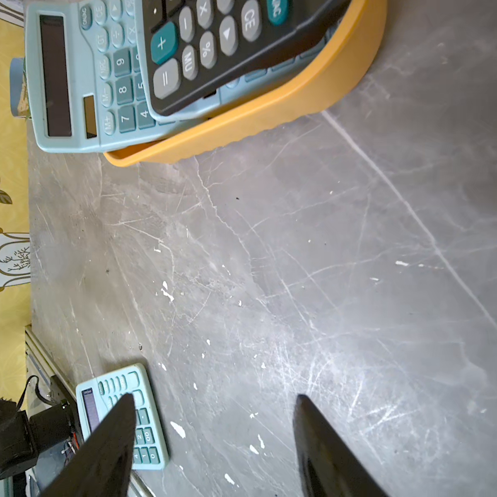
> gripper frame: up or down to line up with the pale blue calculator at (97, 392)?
down
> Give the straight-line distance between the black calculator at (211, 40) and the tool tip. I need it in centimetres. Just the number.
17.4
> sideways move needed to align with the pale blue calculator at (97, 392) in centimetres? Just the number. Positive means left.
+16.5
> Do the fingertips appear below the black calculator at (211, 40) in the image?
yes
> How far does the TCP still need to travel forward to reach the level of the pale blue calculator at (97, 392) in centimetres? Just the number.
21.4
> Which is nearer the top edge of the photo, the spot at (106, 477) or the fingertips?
the fingertips
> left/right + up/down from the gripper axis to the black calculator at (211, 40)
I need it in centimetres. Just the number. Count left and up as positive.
+0.1, +11.7
